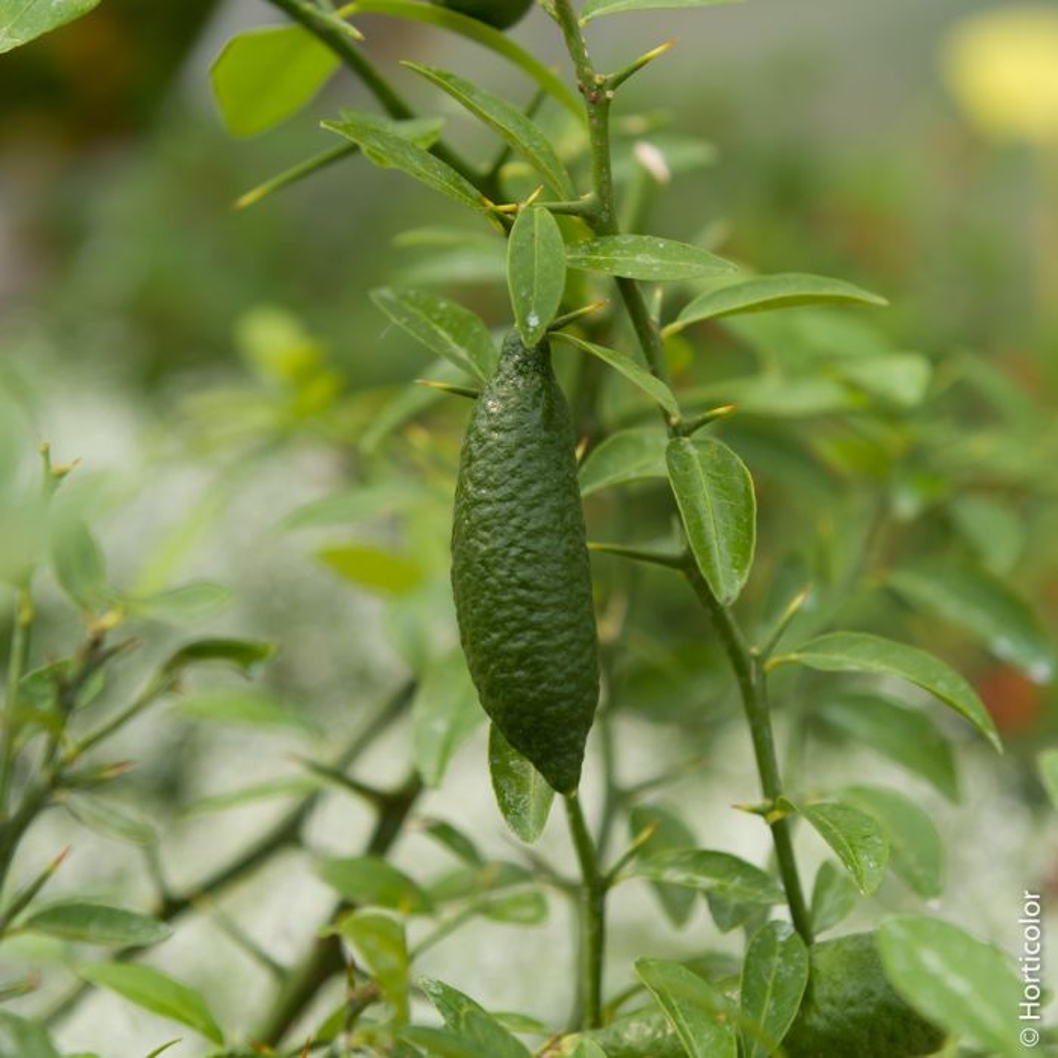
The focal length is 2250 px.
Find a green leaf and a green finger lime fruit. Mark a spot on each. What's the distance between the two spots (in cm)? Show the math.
Green leaf: pixel (895, 665), depth ≈ 38.1 cm
Green finger lime fruit: pixel (525, 566), depth ≈ 34.0 cm
Difference in the image plane ≈ 6.5 cm
Depth difference = 38.1 − 34.0 = 4.1 cm
Straight-line distance = √(difference in the image plane² + depth difference²) = √(6.5² + 4.1²) = 7.7 cm
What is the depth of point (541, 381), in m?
0.35
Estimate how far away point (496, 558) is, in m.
0.34
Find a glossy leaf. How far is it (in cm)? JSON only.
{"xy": [771, 296], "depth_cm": 37.8}
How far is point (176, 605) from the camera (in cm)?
43.4
